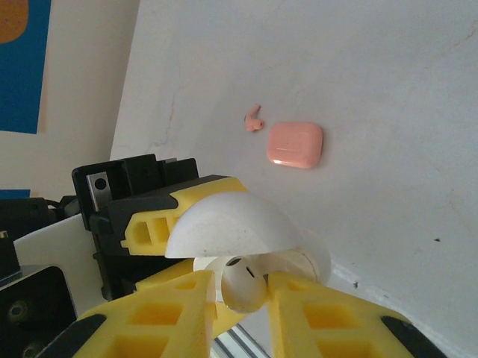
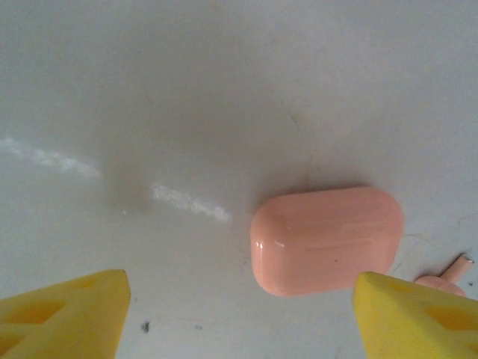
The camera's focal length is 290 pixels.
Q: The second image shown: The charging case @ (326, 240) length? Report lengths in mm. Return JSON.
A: {"result_mm": 61}
